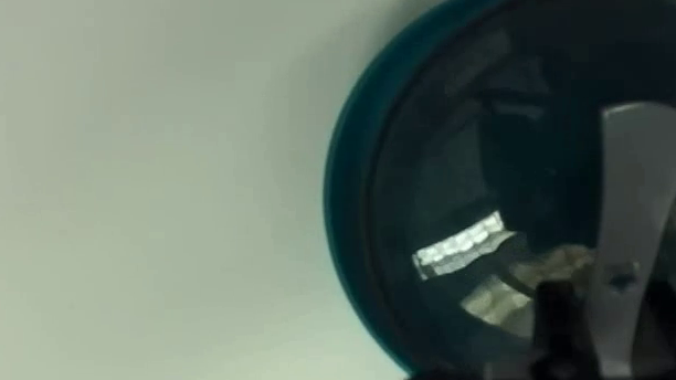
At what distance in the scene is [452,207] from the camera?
0.185m

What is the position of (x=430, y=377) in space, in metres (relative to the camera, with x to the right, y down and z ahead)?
(0.014, 0.028, 0.120)

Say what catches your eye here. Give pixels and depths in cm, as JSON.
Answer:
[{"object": "blue pan", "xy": [347, 165], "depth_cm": 19.6}]

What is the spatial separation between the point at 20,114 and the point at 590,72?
0.168 m

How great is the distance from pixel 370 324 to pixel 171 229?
0.248 ft

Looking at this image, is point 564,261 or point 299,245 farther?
point 299,245

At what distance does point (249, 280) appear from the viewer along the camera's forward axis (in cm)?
24.8

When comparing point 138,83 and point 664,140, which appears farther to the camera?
point 138,83

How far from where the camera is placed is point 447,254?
0.188 m

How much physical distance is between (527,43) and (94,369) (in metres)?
0.183

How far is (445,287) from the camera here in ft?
0.628

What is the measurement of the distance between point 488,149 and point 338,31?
5.9 centimetres

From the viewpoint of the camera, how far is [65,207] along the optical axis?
0.851ft

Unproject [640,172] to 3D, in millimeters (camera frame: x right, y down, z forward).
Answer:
(60, -4, 156)

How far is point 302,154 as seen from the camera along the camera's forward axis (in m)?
0.230

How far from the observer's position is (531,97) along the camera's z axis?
0.172 m

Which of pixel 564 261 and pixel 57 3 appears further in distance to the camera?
pixel 57 3

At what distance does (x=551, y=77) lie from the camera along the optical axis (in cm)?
17.1
